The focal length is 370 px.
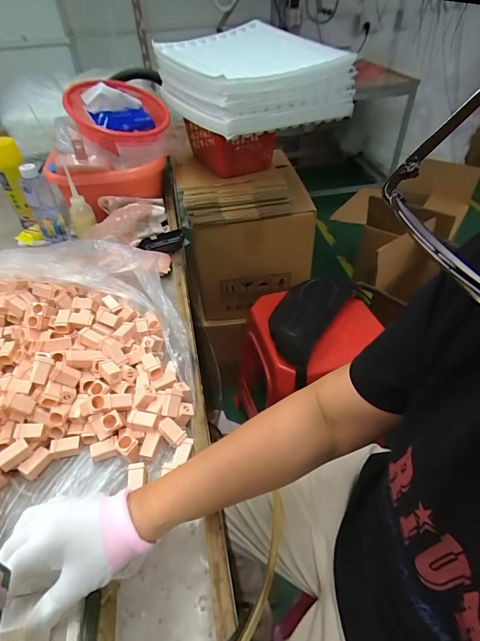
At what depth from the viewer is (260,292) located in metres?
1.053

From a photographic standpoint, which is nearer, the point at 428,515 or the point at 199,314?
the point at 428,515

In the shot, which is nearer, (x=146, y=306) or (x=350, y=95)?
(x=146, y=306)

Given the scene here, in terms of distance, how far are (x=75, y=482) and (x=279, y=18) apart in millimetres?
2315

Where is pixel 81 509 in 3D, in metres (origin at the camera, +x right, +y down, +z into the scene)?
(-0.141, 0.168, 0.326)

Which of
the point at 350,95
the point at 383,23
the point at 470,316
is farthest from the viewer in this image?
the point at 383,23

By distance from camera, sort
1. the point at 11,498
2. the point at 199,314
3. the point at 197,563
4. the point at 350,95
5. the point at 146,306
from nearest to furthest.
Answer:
the point at 197,563, the point at 11,498, the point at 146,306, the point at 350,95, the point at 199,314

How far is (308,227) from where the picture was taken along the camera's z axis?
0.935m

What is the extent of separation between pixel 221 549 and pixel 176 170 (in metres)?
0.824

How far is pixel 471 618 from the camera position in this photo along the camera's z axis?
0.226 metres

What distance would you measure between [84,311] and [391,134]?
81.30 inches

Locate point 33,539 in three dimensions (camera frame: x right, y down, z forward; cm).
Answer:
(-17.6, 18.6, 31.0)

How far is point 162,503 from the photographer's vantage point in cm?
33.6

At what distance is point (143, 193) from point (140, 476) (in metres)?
0.669

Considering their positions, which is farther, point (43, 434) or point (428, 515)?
point (43, 434)

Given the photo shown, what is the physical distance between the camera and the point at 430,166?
1.515 metres

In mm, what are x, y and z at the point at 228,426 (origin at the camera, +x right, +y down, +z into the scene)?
(-39, 354, 1223)

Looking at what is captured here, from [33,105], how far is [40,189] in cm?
59.5

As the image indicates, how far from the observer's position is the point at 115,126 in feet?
2.617

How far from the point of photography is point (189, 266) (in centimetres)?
96.8

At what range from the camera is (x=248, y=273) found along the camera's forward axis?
100.2 cm

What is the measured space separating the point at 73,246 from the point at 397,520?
0.569 m

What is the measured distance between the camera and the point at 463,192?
1.543 meters
